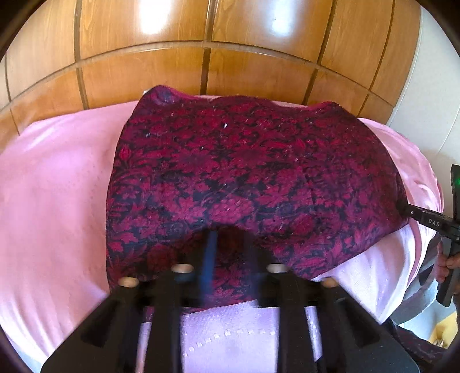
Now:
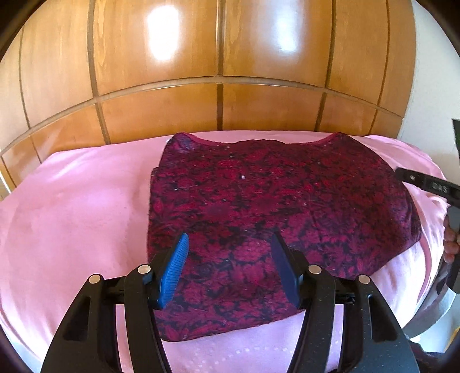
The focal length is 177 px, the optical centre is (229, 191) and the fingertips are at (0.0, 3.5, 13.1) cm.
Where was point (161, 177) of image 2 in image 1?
[132, 123]
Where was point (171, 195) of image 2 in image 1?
[140, 142]
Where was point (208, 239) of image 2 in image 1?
[180, 192]
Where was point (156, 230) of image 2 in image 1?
[118, 179]
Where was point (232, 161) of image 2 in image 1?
[214, 110]
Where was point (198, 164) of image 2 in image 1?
[176, 112]
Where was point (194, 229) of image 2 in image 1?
[164, 180]
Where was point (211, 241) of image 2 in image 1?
[183, 195]
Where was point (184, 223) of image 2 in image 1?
[152, 171]
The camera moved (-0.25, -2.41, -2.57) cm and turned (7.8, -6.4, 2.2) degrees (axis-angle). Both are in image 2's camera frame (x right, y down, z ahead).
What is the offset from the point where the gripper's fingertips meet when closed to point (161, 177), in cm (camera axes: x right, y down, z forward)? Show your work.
Same point in image 1: (132, 123)
Lens distortion: too large to triangulate
Estimated depth ≈ 18.5 cm
Right of the camera ≈ -7.4 cm
Down from the camera ≈ -1.5 cm
Offset = (right, down, depth) − fingertips = (-7.4, -1.5, 18.5) − (0.0, 3.5, 13.1) = (-7.4, -5.0, 5.4) cm
Between the fingers? no
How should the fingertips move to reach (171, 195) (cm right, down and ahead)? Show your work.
Same point in image 1: (140, 142)
Lens distortion: too large to triangulate
Estimated depth ≈ 16.9 cm
Right of the camera ≈ -5.7 cm
Down from the camera ≈ 0.4 cm
Offset = (right, down, depth) − fingertips = (-5.7, 0.4, 16.9) − (0.0, 3.5, 13.1) = (-5.7, -3.1, 3.8) cm
Between the fingers? no
